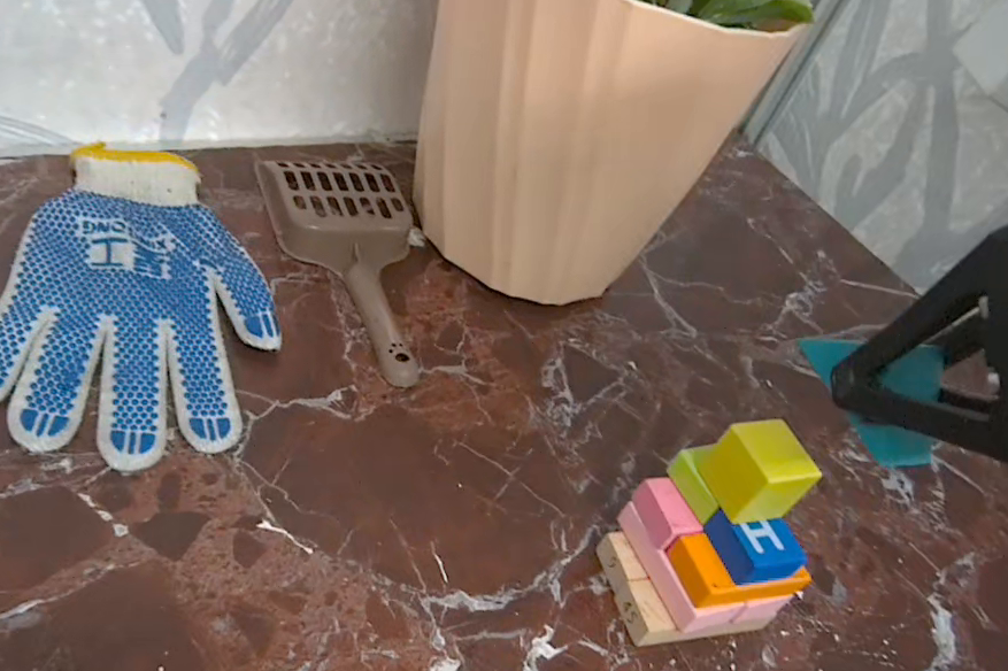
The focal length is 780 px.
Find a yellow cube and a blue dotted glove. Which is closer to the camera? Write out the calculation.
Yellow cube: pixel (756, 467), depth ≈ 32.3 cm
Blue dotted glove: pixel (128, 270), depth ≈ 41.7 cm
Compare the depths: 32.3 < 41.7
Closer to the camera: yellow cube
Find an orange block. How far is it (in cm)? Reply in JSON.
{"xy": [702, 577], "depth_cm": 33.8}
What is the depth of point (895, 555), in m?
0.443
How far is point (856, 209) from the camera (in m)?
0.760
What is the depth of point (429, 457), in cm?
39.8
